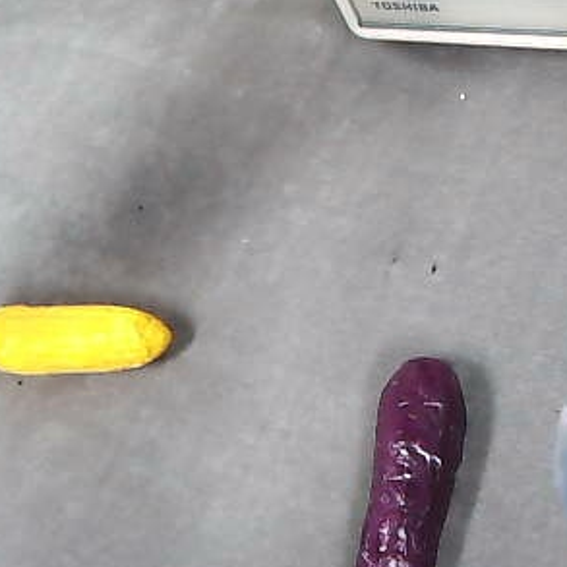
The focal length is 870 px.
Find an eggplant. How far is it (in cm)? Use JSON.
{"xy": [418, 436], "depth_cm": 40.1}
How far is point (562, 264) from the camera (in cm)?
45.2
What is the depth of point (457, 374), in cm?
45.0
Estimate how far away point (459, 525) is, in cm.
41.8
